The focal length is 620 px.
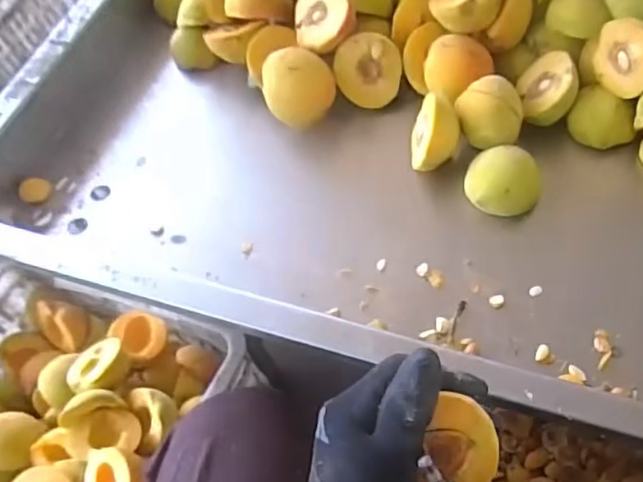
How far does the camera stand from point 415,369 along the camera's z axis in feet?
1.006

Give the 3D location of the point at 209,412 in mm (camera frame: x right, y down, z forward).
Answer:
(-80, 128, 467)

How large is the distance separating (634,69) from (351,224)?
275mm

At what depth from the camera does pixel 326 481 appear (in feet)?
1.005

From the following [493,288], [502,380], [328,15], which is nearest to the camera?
[502,380]

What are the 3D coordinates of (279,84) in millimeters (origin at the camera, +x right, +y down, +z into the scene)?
(-32, -136, 612)

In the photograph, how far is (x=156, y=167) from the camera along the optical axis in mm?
657

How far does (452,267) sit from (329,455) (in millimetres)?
249

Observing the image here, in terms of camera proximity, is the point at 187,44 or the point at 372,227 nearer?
the point at 372,227

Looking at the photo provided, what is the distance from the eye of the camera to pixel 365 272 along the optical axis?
530 millimetres

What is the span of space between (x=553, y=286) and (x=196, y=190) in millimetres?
344

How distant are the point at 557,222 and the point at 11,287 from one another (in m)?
0.646

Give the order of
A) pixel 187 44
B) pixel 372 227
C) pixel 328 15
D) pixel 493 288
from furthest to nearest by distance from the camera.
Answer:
pixel 187 44 > pixel 328 15 > pixel 372 227 > pixel 493 288

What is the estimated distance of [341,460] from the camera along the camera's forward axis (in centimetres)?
30.4

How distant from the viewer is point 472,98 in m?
0.549

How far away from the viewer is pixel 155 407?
64.1 centimetres

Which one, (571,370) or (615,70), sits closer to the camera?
(571,370)

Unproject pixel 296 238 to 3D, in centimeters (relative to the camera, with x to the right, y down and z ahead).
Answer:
(-1.9, 0.1, 57.7)

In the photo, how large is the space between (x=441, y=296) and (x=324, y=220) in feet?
0.453

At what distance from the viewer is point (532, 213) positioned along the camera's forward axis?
535mm

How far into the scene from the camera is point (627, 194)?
1.746 ft

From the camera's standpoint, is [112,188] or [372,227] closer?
[372,227]

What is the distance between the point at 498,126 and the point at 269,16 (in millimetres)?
266
